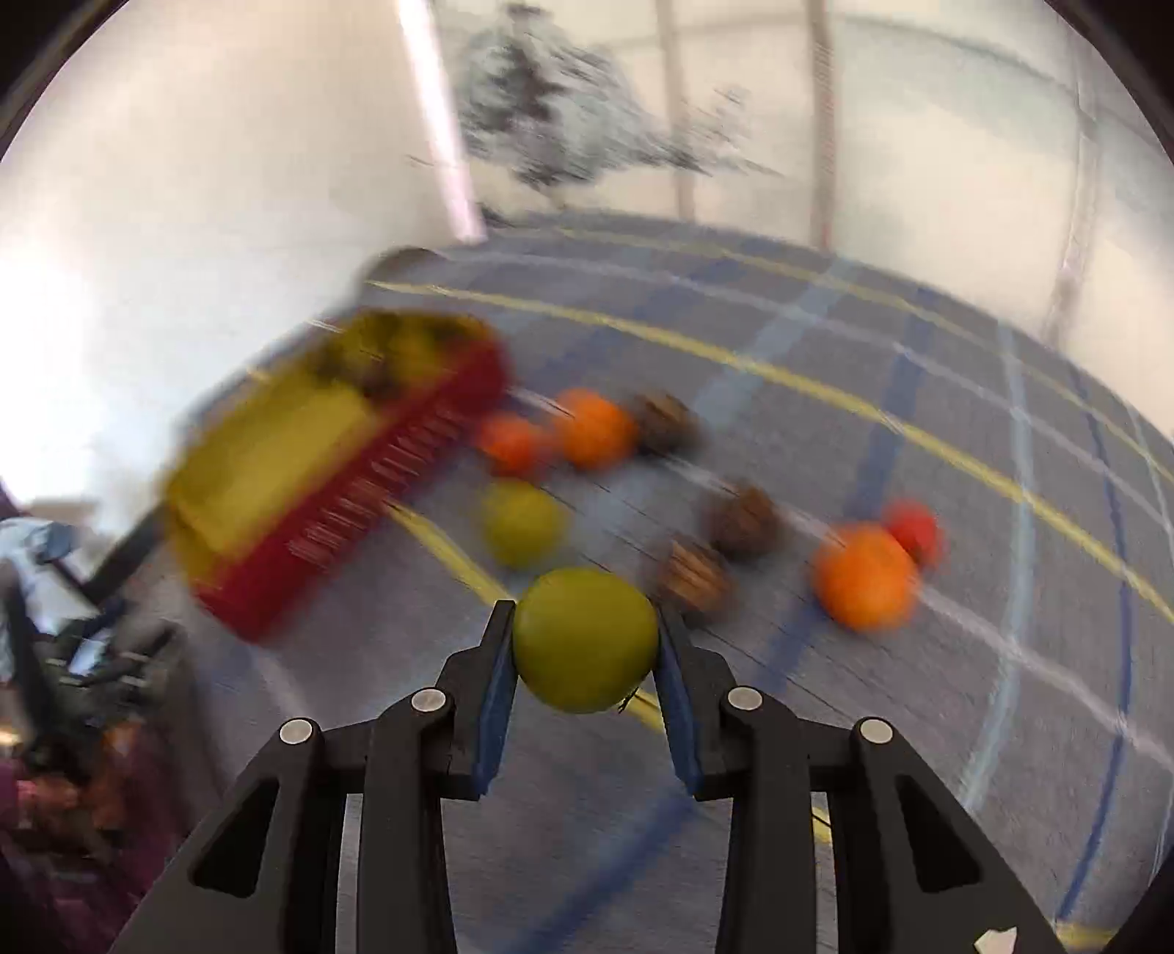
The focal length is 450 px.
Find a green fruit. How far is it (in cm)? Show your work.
Position in the image: (585, 627)
Endpoints: (512, 640), (657, 640)
Apparent size = 657 - 512 = 145 px
Physical size ~ 3.3 cm
Depth = focal length * physical size / apparent size = 450 * 3.3 / 145 = 10.2 cm
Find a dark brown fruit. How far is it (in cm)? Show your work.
Position in the image: (743, 528)
Endpoints: (723, 494), (762, 555)
Apparent size = sqrt((762 - 723)**2 + (555 - 494)**2) = 72 px
Physical size ~ 3.0 cm
Depth = focal length * physical size / apparent size = 450 * 3.0 / 72 = 18.8 cm
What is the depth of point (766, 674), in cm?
14.8
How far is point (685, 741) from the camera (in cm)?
7.0
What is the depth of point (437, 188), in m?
1.463
